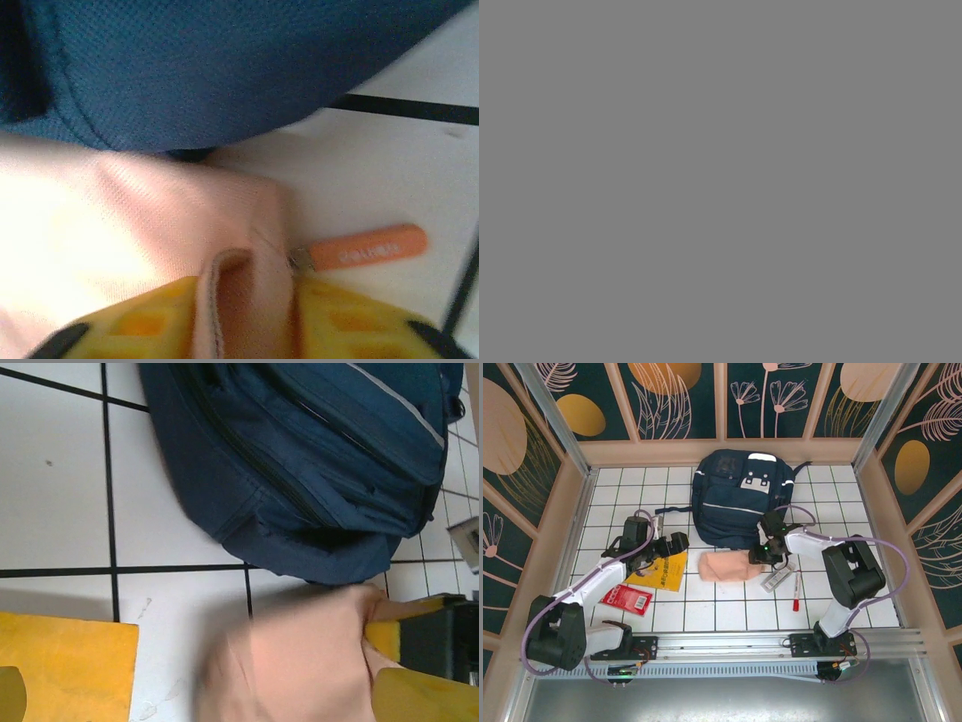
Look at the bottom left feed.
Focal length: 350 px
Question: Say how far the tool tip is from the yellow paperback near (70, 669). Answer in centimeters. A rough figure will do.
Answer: I estimate 9 cm.

